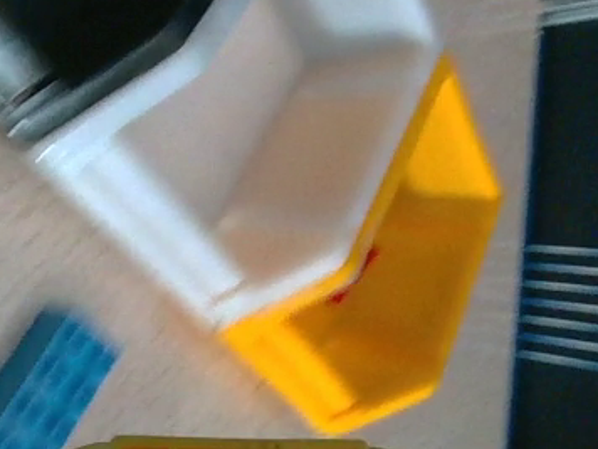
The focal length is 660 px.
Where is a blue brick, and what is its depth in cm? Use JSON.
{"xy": [39, 394], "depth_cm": 24.5}
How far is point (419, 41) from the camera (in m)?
0.33
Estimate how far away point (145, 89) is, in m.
0.21
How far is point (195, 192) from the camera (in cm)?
31.9
